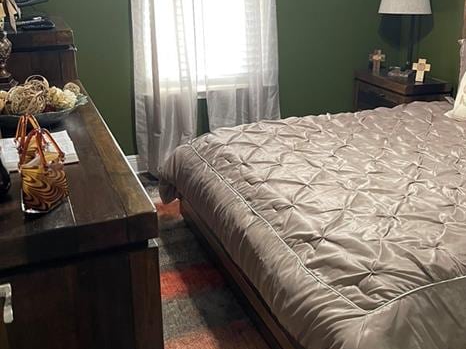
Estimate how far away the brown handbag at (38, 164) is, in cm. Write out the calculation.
Opposite edges: (32, 115), (41, 214)
Real size ≈ 21.8 cm
Size in pixels = √((41 - 32)² + (214 - 115)²) = 99 px
Focal length ≈ 560 px
Depth = focal length · real size / size in pixels = 560 · 21.8 / 99 = 123.3 cm
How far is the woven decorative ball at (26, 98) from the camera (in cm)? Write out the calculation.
Opposite edges: (6, 98), (47, 98)
Real size ≈ 12.7 cm
Size in pixels = 47 - 6 = 41 px
Depth = focal length · real size / size in pixels = 560 · 12.7 / 41 = 173.5 cm
